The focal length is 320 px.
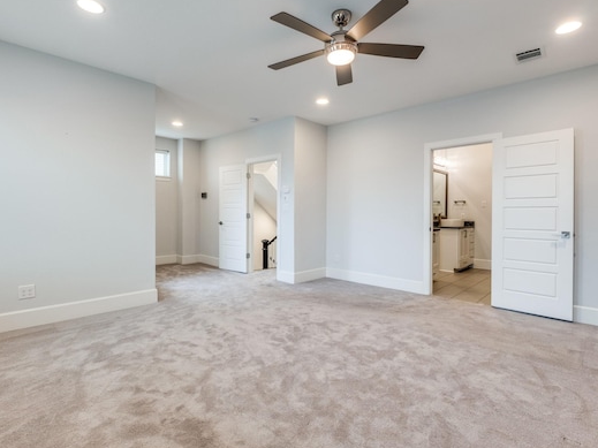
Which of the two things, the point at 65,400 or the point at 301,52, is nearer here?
the point at 65,400

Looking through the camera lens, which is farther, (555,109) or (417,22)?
(555,109)

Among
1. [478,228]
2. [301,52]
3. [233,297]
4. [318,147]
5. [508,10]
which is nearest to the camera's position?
[508,10]

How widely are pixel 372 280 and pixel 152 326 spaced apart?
11.0 feet

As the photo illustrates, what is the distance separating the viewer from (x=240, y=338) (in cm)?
301

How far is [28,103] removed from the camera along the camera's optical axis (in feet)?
10.4

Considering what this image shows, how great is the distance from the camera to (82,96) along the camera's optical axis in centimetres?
348

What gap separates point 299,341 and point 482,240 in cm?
579

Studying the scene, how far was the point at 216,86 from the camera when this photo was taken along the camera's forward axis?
405 centimetres

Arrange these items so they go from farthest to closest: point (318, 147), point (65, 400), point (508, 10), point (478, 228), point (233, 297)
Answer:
point (478, 228)
point (318, 147)
point (233, 297)
point (508, 10)
point (65, 400)

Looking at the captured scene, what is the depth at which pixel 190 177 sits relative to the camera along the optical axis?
7.12 m

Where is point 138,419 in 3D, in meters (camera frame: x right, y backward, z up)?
(-0.91, -1.83, -1.11)

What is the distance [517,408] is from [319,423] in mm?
1222

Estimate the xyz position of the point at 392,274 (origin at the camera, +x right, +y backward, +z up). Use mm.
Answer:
(1442, -5049, -784)

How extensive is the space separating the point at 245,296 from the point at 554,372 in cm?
332

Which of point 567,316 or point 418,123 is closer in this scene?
point 567,316

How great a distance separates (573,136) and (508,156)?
0.60m

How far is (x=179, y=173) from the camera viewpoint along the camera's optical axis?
7.11 m

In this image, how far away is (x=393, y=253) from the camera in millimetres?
5033

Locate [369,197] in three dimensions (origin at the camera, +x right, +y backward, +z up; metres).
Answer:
(1.14, -5.30, 0.44)

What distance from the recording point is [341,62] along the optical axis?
2605 mm

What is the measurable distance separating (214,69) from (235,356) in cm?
297

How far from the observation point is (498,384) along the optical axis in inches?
89.4
